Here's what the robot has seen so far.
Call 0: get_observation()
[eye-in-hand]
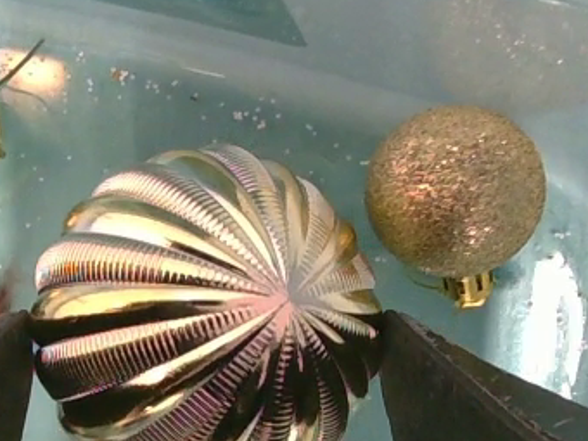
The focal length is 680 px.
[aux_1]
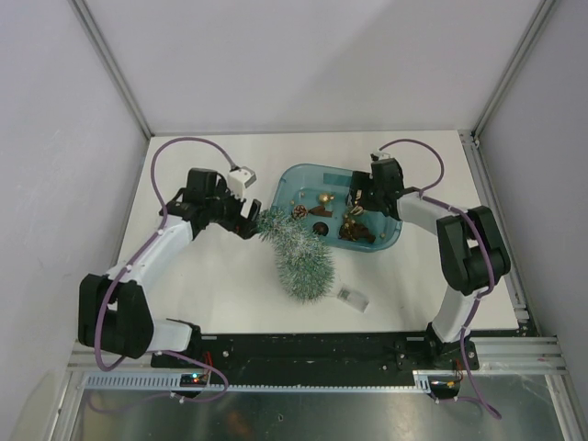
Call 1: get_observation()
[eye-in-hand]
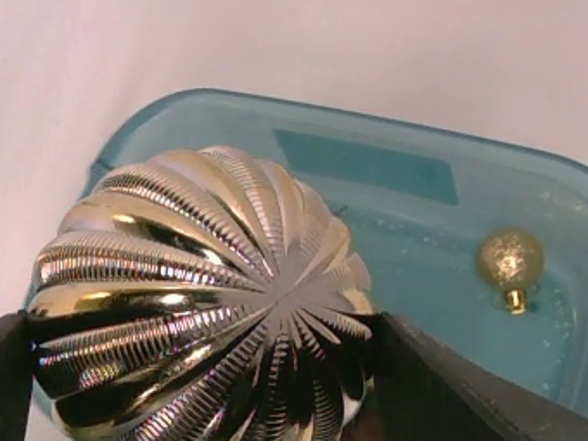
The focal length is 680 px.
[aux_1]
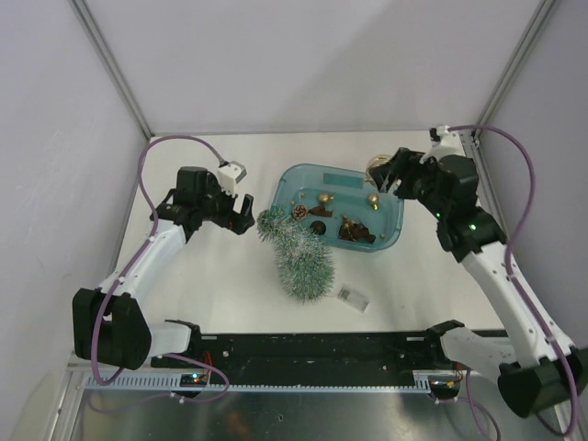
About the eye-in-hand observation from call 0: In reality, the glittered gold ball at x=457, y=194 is 37 millimeters wide.
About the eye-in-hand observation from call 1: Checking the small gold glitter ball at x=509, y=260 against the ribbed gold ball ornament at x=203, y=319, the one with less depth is the ribbed gold ball ornament.
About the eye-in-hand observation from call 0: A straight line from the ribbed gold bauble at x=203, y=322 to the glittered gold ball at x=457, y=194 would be 59 millimeters long.
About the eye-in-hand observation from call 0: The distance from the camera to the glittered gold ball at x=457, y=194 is 137 millimeters.
